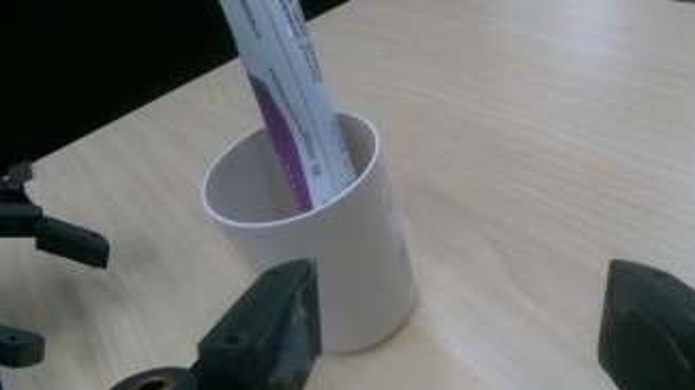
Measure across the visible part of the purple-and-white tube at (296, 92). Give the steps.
Physical size ≈ 2.8 cm
Edges: (261, 106), (323, 83)
Size in the image = √((323 − 261)² + (106 − 83)²) = 66 px
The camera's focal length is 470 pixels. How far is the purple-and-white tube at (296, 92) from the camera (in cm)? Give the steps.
Distance = focal length × physical size / size in the image = 470 × 2.8 / 66 = 19.9 cm
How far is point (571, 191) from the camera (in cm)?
28.7
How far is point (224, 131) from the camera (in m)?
0.425
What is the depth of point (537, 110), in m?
0.353
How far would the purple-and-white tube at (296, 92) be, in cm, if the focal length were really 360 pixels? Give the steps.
Distance = focal length × physical size / size in the image = 360 × 2.8 / 66 = 15.3 cm
